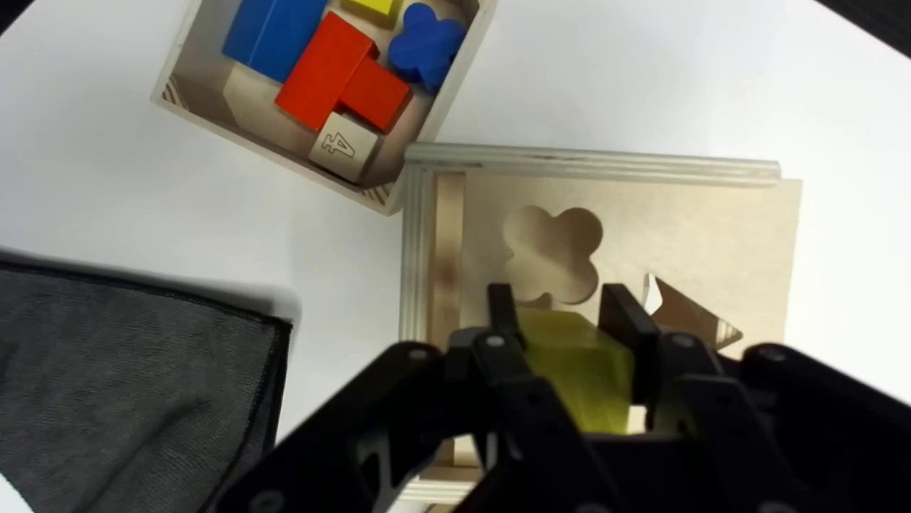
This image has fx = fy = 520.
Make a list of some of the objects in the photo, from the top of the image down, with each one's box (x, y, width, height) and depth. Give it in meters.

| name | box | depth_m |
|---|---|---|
| blue rectangular block | [222, 0, 105, 83] | 0.282 |
| wooden tray | [152, 0, 345, 215] | 0.308 |
| blue flower-shaped block | [388, 3, 78, 90] | 0.281 |
| red block | [275, 11, 137, 122] | 0.291 |
| wooden number cube | [310, 113, 69, 69] | 0.297 |
| wooden shape sorter box | [399, 144, 402, 359] | 0.209 |
| dark gray cloth | [0, 264, 290, 249] | 0.343 |

